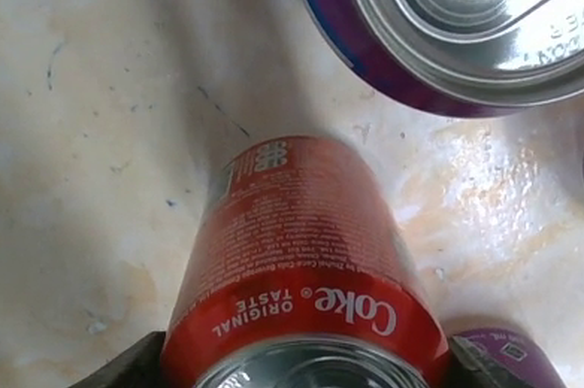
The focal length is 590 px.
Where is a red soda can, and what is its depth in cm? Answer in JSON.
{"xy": [305, 355], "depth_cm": 10.7}
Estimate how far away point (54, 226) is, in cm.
21.3
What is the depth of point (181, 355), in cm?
11.5
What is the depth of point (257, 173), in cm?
16.7
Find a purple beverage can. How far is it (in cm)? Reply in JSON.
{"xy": [471, 9], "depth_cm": 8.1}
